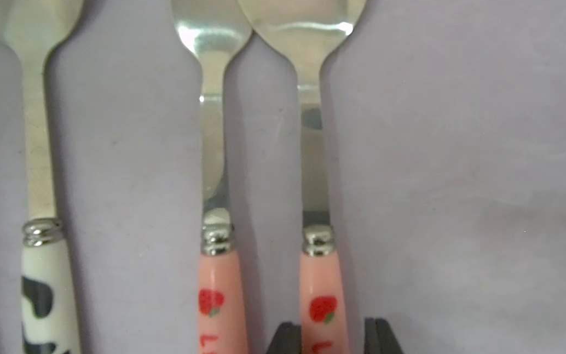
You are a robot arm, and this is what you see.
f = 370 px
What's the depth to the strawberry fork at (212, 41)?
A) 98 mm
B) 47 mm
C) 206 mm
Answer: A) 98 mm
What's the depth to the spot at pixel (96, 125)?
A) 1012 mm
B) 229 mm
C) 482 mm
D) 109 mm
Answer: D) 109 mm
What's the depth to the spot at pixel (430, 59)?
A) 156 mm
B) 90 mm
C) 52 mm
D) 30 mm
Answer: B) 90 mm
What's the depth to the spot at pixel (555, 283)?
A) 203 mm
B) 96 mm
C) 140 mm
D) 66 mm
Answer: B) 96 mm
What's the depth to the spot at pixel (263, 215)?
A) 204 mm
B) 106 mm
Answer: B) 106 mm
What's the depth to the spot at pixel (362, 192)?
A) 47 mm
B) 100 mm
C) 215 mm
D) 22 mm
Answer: B) 100 mm
